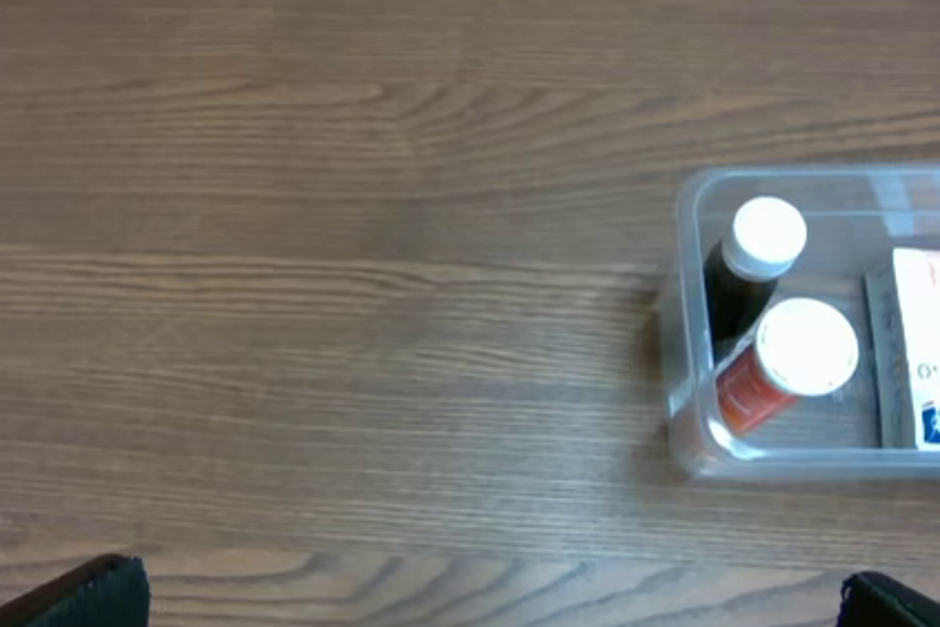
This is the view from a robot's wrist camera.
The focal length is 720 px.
**If you push the bottle at (794, 365) toward the centre of the photo, on which side of it are you, left or right?**
right

**Suppose a sheet of paper hides the photo's right half. Would most of the bottle at (794, 365) be hidden?**
yes

